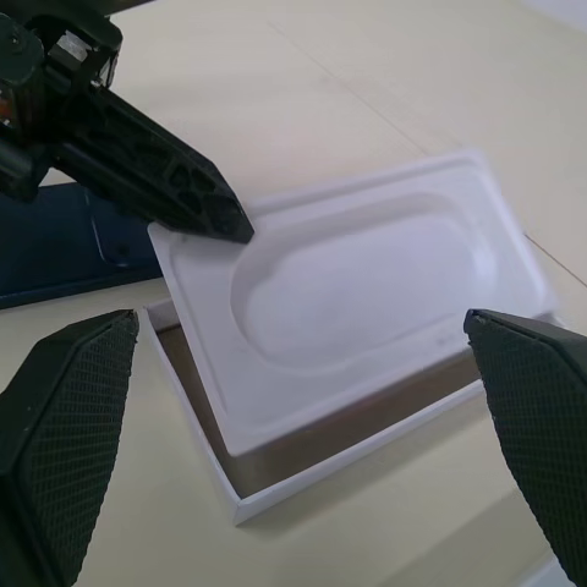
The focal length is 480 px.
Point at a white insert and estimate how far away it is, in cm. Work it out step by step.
Location: (415, 245)
Edge pixels: (322, 187), (393, 382)
Apparent size = √((393 - 322)² + (382 - 187)²) = 208 px
Physical size ≈ 8.0 cm
Distance from the camera = focal length × physical size / apparent size = 480 × 8.0 / 208 = 18.5 cm
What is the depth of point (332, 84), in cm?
38.4
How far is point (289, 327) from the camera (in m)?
0.175
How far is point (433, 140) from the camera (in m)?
0.343
